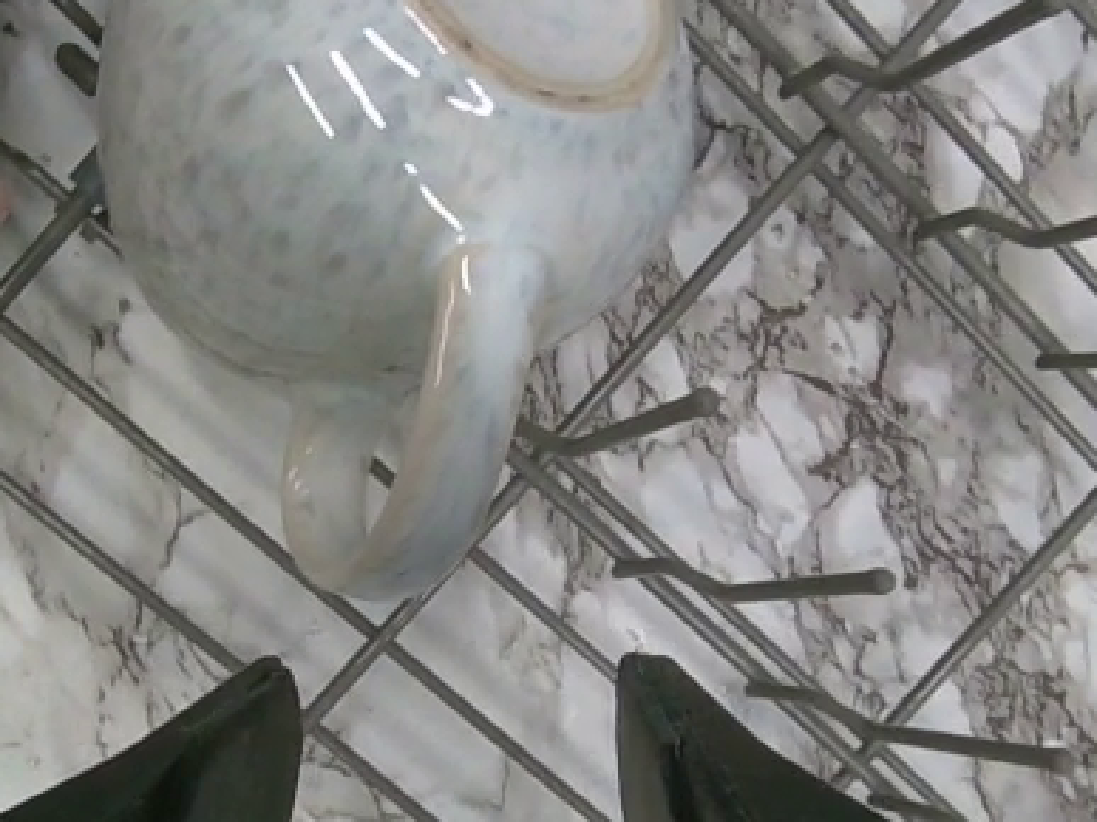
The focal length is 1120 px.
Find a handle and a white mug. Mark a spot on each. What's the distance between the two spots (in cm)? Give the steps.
Handle: pixel (483, 341), depth ≈ 15.9 cm
White mug: pixel (395, 94), depth ≈ 14.5 cm
Gap in the image plane ≈ 3.2 cm
Depth gap = 15.9 - 14.5 = 1.4 cm
Distance = sqrt(gap in the image plane^2 + depth gap^2) = sqrt(3.2^2 + 1.4^2) = 3.5 cm
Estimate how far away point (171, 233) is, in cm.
16.2
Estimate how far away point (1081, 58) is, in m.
0.287
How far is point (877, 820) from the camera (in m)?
0.090
